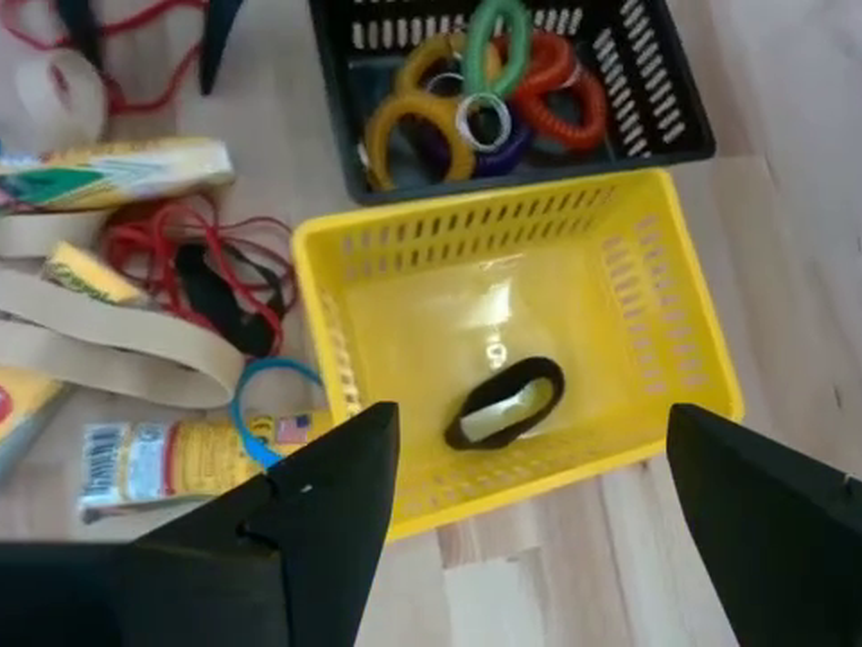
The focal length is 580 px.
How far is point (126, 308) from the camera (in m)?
0.212
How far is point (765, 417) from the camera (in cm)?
29.4
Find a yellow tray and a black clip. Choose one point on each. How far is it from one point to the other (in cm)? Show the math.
Yellow tray: pixel (659, 389), depth ≈ 26.3 cm
Black clip: pixel (507, 399), depth ≈ 26.0 cm
Difference across the image ≈ 6.9 cm
Depth difference = 26.3 - 26.0 = 0.3 cm
Distance = sqrt(difference across the image^2 + depth difference^2) = sqrt(6.9^2 + 0.3^2) = 6.9 cm
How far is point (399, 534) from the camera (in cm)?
19.5
